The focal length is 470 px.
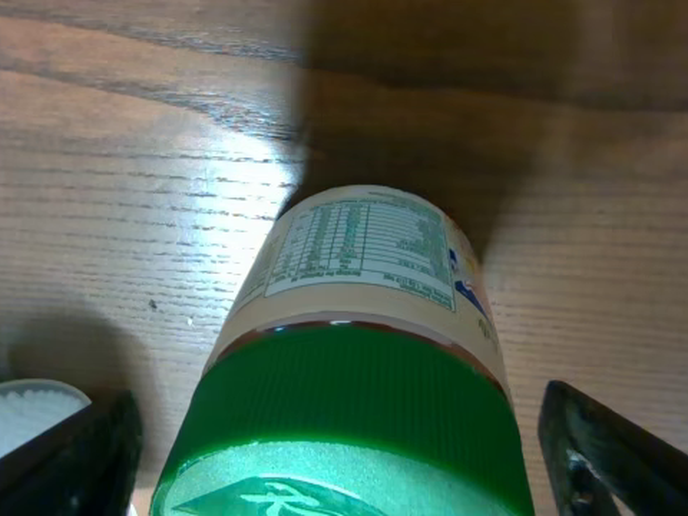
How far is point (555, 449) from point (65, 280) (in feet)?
0.530

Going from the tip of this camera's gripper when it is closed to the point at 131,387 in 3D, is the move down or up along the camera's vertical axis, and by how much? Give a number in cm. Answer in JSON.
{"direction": "down", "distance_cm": 2.0}

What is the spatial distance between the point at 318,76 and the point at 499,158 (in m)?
0.052

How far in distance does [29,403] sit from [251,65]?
17.2cm

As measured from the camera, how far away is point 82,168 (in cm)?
13.9

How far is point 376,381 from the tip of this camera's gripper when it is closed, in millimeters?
25

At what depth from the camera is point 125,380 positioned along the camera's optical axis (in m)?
0.191

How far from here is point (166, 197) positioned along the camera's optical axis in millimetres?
141

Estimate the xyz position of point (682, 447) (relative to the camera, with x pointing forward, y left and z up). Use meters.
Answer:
(0.177, -0.127, -0.071)

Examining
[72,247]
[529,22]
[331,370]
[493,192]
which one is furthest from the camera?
[72,247]

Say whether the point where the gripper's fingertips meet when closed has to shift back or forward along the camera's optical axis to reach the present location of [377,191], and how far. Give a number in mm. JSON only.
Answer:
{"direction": "forward", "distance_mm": 31}

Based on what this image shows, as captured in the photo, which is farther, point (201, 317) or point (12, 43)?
point (201, 317)

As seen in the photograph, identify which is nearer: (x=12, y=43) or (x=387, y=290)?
(x=387, y=290)

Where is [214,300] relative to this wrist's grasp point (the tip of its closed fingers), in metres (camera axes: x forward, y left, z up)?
(0.067, 0.043, 0.020)

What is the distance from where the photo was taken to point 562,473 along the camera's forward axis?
0.087 m

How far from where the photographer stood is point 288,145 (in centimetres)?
12.8

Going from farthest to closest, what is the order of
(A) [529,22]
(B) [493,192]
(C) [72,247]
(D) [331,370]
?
1. (C) [72,247]
2. (B) [493,192]
3. (A) [529,22]
4. (D) [331,370]

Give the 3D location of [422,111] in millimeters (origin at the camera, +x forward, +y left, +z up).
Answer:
(120, -20, 38)

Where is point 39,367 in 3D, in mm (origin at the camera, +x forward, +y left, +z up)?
(192, 129, -46)

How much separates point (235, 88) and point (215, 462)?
0.300 feet

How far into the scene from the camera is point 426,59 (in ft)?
0.371

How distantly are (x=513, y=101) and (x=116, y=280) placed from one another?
0.454ft

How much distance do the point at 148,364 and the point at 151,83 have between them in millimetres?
111

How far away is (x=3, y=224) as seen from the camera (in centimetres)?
15.3

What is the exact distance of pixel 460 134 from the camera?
0.122 meters

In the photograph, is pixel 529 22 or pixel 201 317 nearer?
pixel 529 22

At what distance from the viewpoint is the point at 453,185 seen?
0.130m
